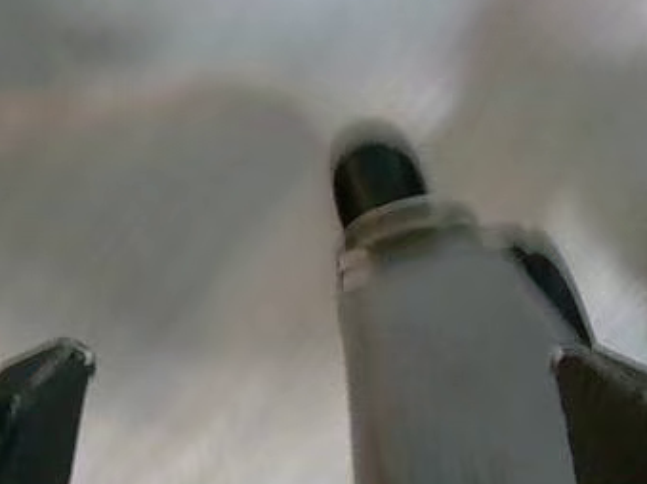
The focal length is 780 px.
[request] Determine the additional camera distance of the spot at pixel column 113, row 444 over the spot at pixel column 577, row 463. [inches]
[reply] 21.9 inches.
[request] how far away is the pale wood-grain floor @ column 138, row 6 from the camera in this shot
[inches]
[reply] 23.8 inches.
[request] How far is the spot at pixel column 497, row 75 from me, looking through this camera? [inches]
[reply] 23.7 inches.
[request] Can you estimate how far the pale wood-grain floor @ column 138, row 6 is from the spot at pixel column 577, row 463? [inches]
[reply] 22.5 inches.
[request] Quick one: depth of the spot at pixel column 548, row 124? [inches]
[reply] 24.0 inches.
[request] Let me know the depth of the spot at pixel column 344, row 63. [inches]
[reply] 24.4 inches.
